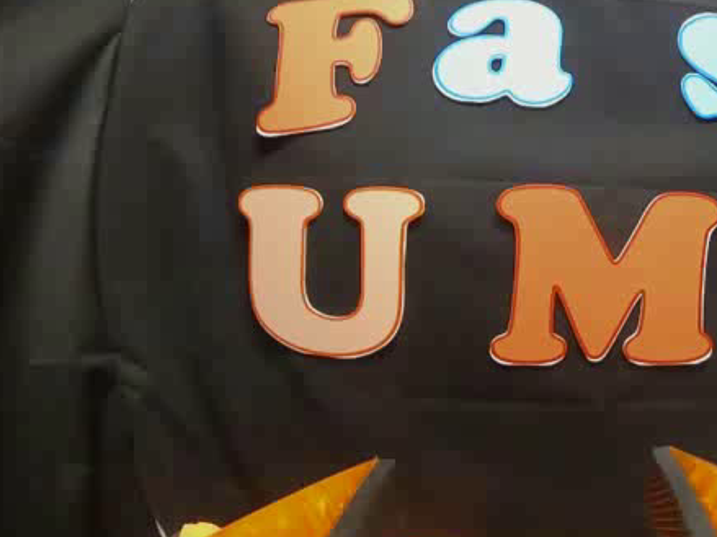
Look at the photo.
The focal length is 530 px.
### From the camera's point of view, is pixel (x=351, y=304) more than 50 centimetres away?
yes

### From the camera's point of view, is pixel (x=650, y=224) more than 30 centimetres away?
yes

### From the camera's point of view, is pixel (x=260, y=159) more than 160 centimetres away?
no

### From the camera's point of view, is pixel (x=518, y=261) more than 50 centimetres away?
yes

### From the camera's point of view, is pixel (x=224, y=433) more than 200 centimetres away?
no

